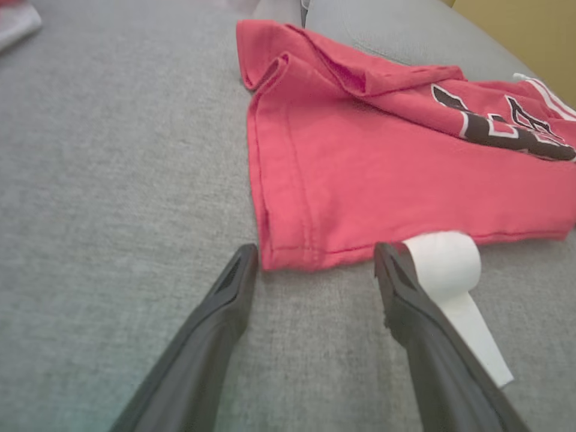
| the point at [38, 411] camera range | 6.9 centimeters |
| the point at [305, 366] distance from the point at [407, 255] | 5.3 centimeters |
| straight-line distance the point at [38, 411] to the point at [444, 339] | 9.7 centimeters |
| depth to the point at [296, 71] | 14.7 centimeters |
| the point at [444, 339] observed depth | 6.5 centimeters |
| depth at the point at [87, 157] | 11.6 centimeters |
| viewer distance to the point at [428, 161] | 15.4 centimeters |
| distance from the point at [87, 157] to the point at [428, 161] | 15.6 centimeters |
